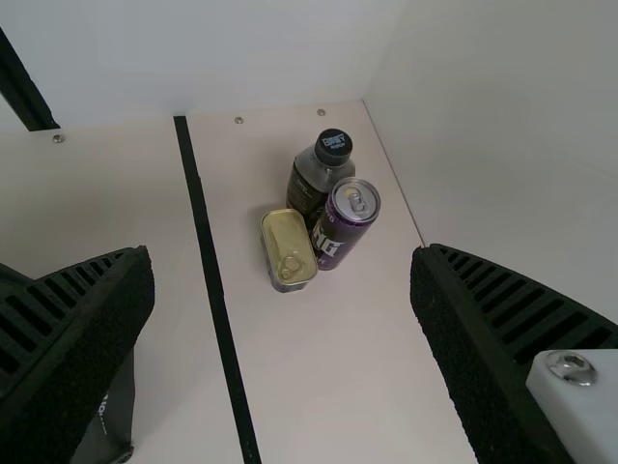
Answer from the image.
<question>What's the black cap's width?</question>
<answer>Around 1.5 in, I'd say.</answer>
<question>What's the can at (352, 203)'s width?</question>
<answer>Around 2.0 in, I'd say.</answer>
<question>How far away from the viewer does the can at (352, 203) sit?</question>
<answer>Roughly 15.8 in.</answer>
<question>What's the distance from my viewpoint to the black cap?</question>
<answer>Close to 16.1 in.</answer>
